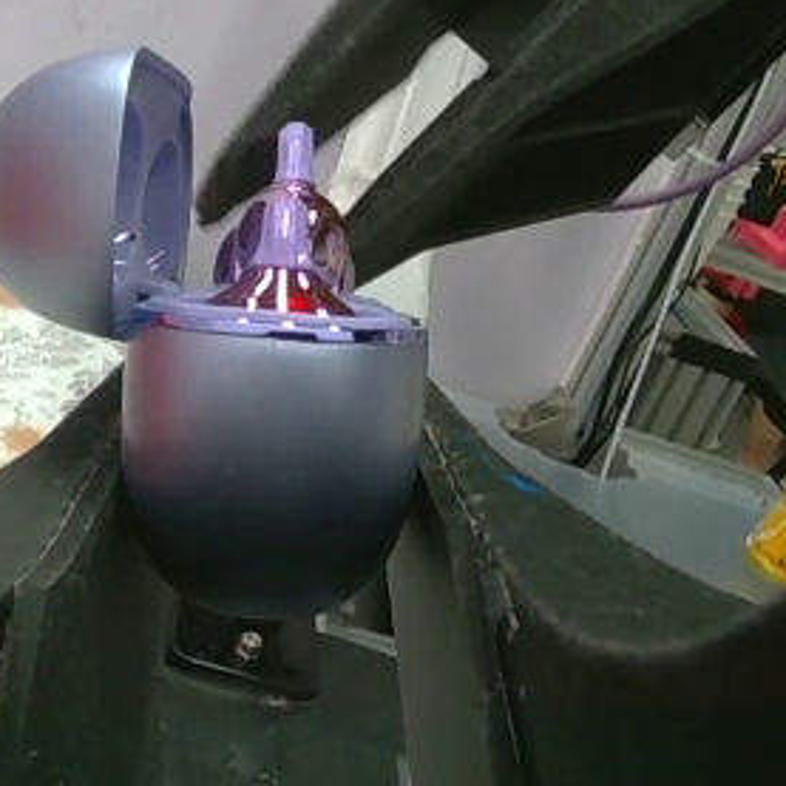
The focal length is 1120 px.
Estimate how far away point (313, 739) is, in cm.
47.4
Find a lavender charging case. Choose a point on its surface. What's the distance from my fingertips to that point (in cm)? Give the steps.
Where the fingertips would meet: at (276, 386), depth ≈ 14.9 cm
Lavender charging case: at (268, 424), depth ≈ 8.8 cm
Ahead = object depth - fingertip depth = 8.8 - 14.9 = -6.1 cm
Right of the fingertips ≈ 0.0 cm
Down from the fingertips ≈ -0.4 cm
Straight-line distance = sqrt(ahead^2 + right^2 + down^2) = sqrt((-6.1)^2 + 0.0^2 + (-0.4)^2) = 6.1 cm
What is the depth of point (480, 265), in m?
0.84
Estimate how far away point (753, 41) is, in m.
0.17
